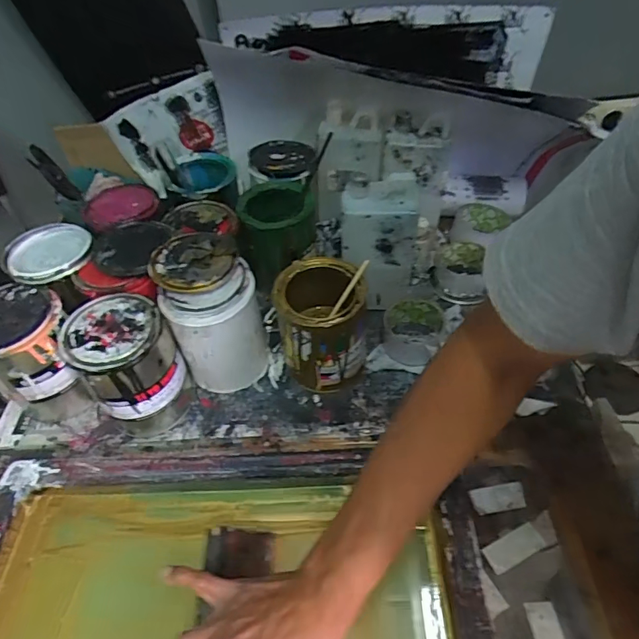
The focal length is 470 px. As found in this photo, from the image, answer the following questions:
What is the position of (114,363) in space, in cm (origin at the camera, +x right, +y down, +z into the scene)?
(-21.2, 4.5, 48.5)

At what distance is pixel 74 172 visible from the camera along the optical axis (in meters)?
0.771

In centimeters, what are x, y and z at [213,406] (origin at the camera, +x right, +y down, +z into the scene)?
(-13.9, 11.4, 61.5)

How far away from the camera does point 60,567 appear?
1.612ft

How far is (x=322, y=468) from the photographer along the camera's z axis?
51.1 centimetres

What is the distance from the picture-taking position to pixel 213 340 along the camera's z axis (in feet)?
1.770

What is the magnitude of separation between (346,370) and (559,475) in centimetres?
26.9

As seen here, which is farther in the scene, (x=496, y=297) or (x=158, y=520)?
(x=158, y=520)

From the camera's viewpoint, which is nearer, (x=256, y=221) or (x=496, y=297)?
(x=496, y=297)

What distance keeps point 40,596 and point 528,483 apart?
528 mm

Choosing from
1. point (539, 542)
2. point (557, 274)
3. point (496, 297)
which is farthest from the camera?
point (539, 542)

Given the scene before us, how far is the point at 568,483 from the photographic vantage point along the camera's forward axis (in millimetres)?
522

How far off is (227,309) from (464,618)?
1.227ft

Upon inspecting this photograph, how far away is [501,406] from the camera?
36.7 cm

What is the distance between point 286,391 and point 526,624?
355mm

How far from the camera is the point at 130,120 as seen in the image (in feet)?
2.417

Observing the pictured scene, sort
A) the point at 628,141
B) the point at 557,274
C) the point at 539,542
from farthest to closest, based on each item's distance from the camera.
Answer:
the point at 539,542 > the point at 557,274 > the point at 628,141

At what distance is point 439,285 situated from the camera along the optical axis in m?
0.713

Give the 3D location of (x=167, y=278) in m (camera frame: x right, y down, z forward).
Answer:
(-0.172, -0.047, 0.533)

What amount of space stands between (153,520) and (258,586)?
0.613 ft

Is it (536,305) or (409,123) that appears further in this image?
(409,123)

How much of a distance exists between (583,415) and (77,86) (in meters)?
0.931

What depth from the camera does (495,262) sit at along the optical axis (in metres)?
0.326
